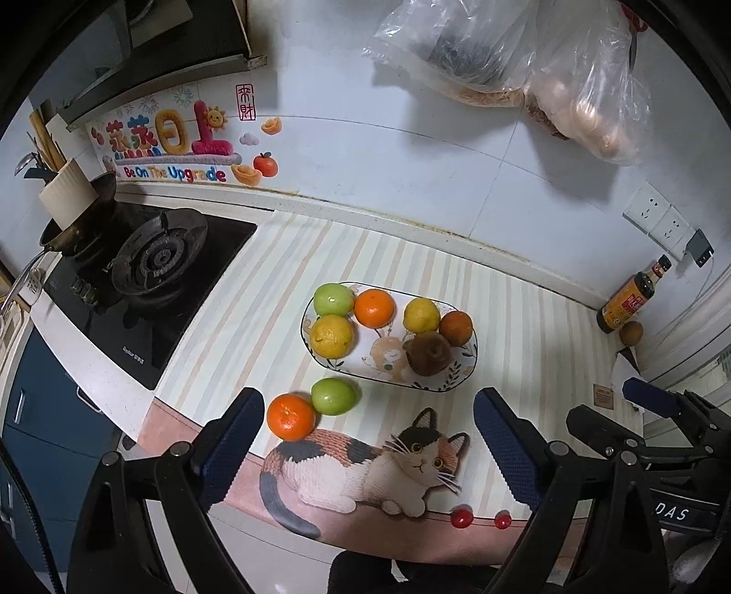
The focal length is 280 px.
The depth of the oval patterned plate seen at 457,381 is 15.4 in.
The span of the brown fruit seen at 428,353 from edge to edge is 2.5 in.
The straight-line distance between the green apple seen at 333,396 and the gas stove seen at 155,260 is 19.0 in.
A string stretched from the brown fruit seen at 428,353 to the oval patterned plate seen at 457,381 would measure 2.7 in.
